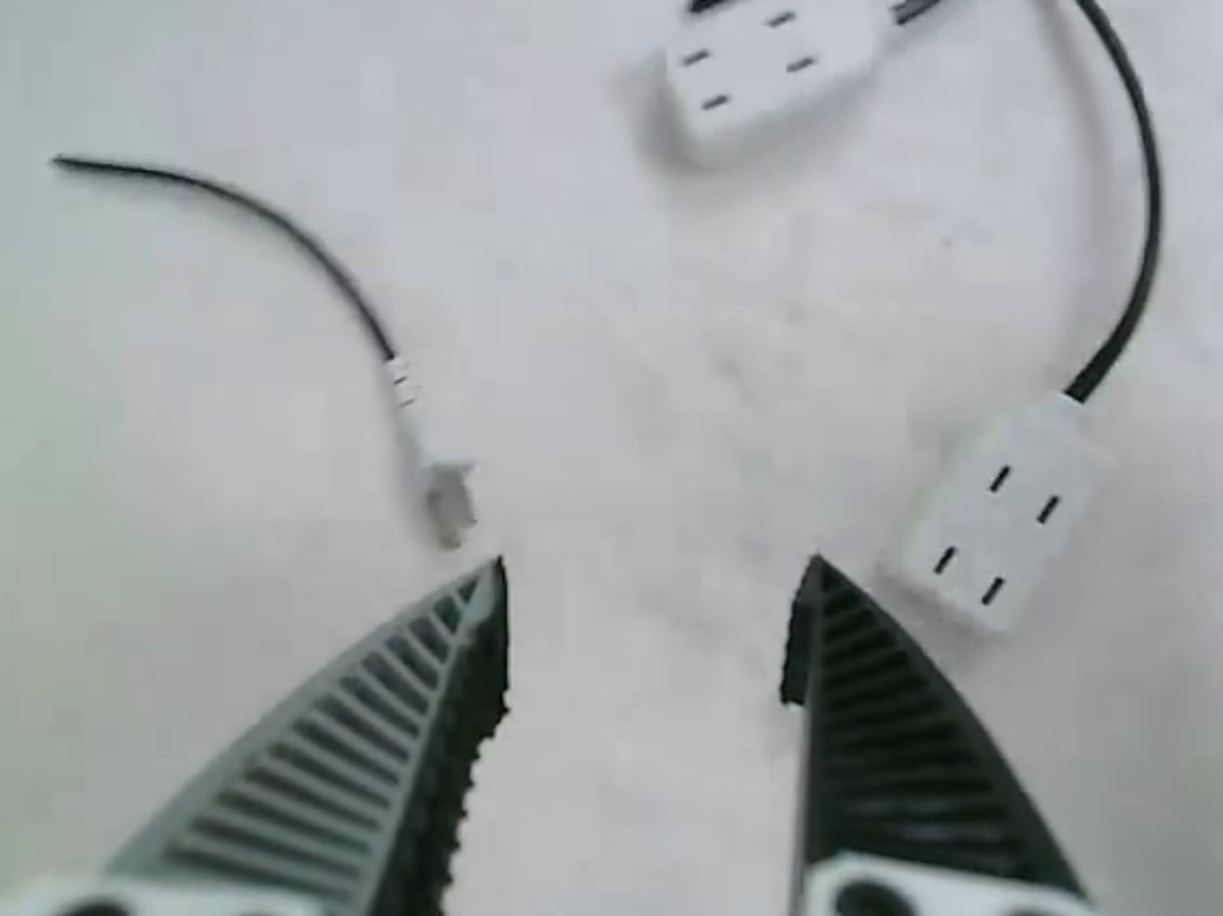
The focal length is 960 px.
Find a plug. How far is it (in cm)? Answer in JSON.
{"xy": [1006, 503], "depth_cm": 22.7}
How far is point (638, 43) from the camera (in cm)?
25.3
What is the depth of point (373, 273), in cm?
26.5
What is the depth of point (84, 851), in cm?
27.3
